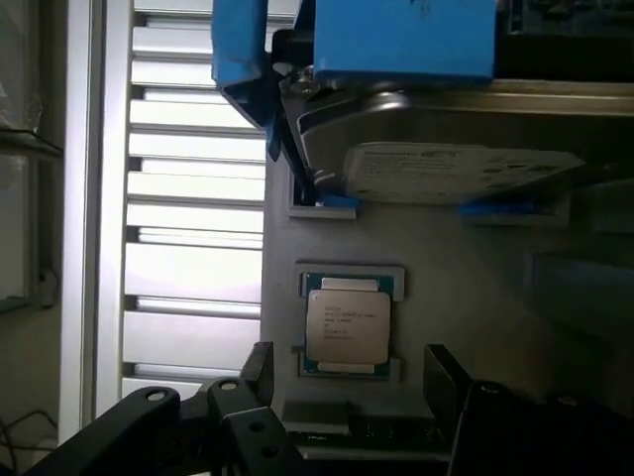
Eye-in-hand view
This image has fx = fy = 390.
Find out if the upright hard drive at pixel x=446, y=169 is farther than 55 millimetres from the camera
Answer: yes
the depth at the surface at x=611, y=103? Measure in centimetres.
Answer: Relative to the camera, the surface at x=611, y=103 sits at a depth of 6.3 centimetres.
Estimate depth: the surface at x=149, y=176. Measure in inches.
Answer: Looking through the camera, the surface at x=149, y=176 is about 8.7 inches away.
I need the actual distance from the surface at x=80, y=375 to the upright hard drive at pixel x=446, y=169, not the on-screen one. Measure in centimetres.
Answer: A string stretched from the surface at x=80, y=375 to the upright hard drive at pixel x=446, y=169 would measure 23.0 centimetres.
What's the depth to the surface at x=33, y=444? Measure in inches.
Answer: The surface at x=33, y=444 is at a depth of 43.7 inches.
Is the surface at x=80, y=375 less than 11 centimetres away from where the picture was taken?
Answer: no
